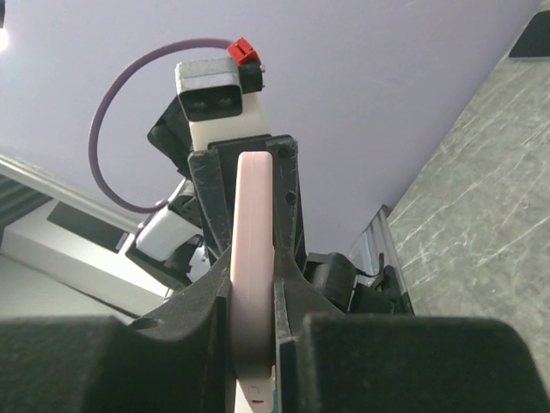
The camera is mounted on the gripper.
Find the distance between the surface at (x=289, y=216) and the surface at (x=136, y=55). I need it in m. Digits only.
0.614
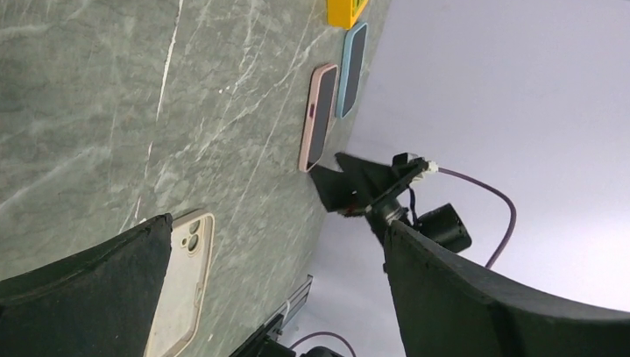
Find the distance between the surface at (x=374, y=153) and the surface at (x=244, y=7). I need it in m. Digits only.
0.574
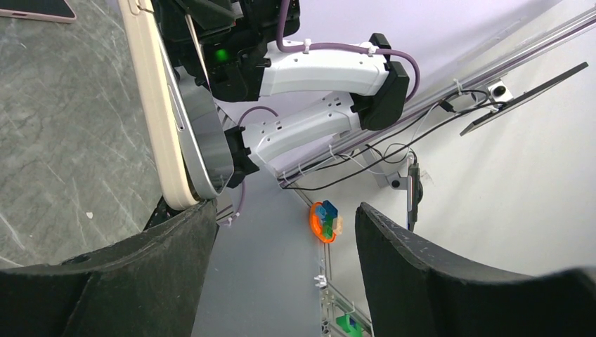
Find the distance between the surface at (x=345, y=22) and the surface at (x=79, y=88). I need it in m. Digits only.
0.553
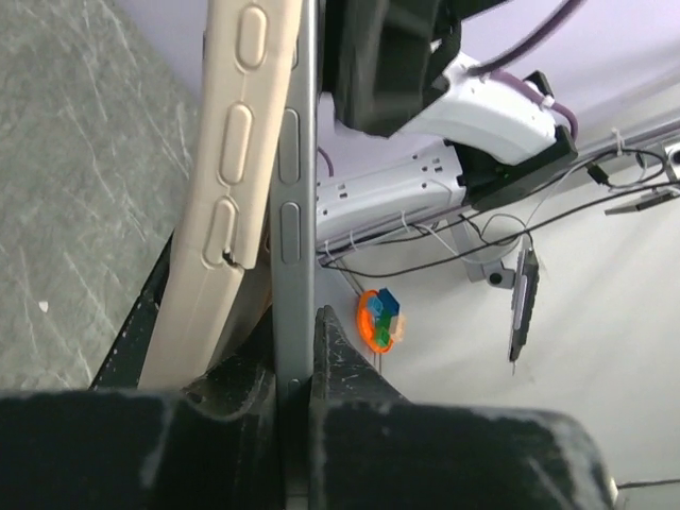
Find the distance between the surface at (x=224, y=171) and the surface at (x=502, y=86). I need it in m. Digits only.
0.353
